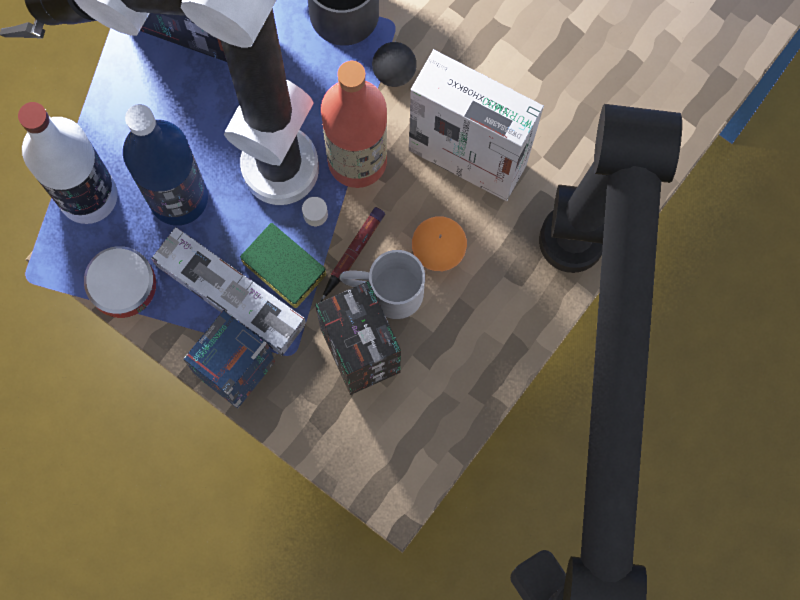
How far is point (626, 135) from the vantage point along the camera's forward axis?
1.317 metres

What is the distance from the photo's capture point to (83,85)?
2.889 metres

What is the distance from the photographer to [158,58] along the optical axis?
1.938 metres

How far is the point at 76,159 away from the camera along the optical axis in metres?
1.700

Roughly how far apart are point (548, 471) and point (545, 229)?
3.182 feet

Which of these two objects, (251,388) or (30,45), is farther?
(30,45)

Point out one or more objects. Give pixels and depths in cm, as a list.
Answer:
- mug [393,282]: 187.2 cm
- ball [394,64]: 188.0 cm

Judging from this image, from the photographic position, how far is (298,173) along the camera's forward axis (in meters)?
1.869

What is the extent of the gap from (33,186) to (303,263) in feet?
3.817

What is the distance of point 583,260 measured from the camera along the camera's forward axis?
6.062 ft

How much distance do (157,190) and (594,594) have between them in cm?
71.1

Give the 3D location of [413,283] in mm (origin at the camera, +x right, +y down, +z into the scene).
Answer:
(17, -21, 1872)

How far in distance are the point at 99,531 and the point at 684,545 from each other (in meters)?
1.057

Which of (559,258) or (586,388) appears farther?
(586,388)

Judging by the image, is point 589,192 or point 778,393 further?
point 778,393

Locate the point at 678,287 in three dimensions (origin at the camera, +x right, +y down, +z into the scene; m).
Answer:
(0.522, -0.023, 2.810)

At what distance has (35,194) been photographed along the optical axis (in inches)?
111.86

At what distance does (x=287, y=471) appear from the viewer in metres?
2.732
